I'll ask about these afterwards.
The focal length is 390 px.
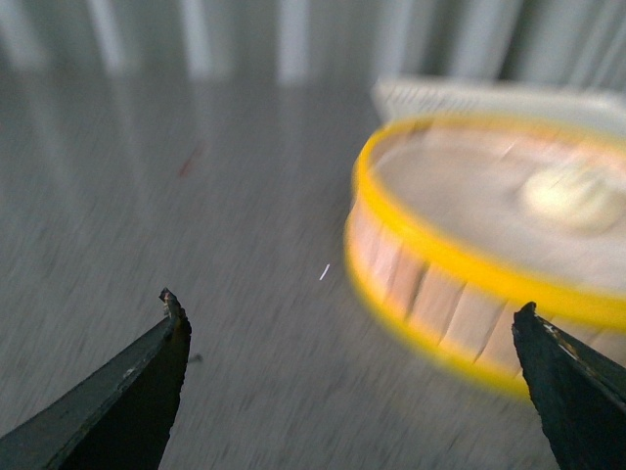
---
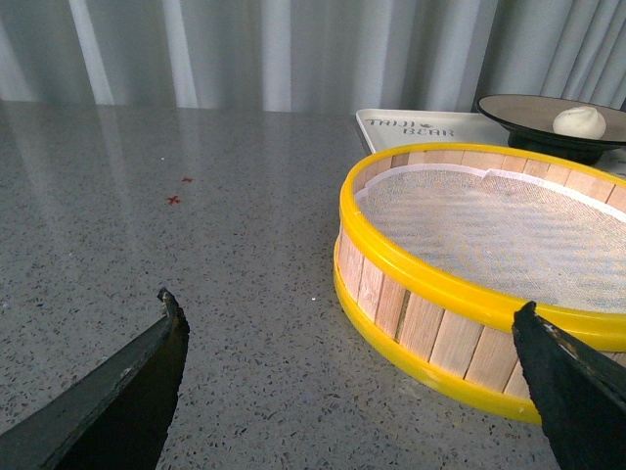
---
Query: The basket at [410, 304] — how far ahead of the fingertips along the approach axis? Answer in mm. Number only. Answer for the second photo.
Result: 73
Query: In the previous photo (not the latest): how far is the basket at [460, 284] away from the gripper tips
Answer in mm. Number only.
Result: 89
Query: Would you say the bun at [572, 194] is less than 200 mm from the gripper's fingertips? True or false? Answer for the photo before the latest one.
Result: false
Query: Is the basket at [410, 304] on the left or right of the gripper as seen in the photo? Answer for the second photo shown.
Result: right
